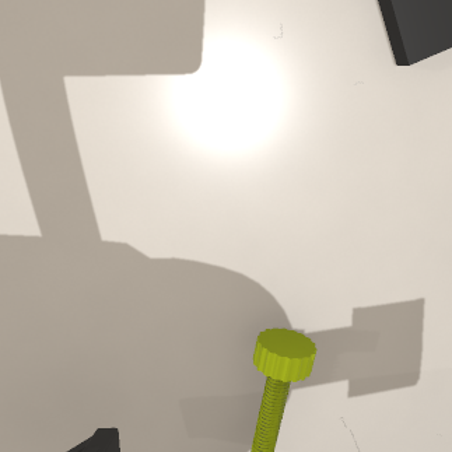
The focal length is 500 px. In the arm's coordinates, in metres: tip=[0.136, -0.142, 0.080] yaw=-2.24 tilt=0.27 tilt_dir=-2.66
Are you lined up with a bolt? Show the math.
Bolt: at (281, 364)
Where the gripper would land: (280, 387)
Offset right in the picture ≈ -0.004 m
Offset up in the picture ≈ 0.021 m
Picture right, in the arm's axes = (cos(yaw), sin(yaw)) = (cos(-2.24), sin(-2.24)) = (-0.620, -0.784)
Picture up, in the arm's axes = (-sin(yaw), cos(yaw)) = (0.784, -0.620)
Move = offset right * picture right + offset up * picture up = -0.004 * (-0.620, -0.784) + 0.021 * (0.784, -0.620) = (0.019, -0.010) m
Goal = tip + move = (0.136, -0.142) + (0.019, -0.010) = (0.155, -0.152) m
Length of the move = sqrt(0.019^2 + (-0.010)^2) = 0.021 m
Lined up (within 0.02 m)? 0.021 >= 0.02, so no
